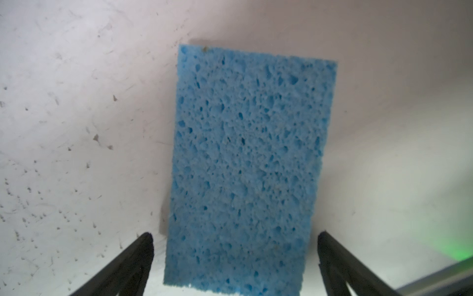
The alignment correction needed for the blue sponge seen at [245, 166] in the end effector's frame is 0.005 m right and 0.043 m up.
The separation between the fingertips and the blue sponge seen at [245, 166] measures 0.044 m.
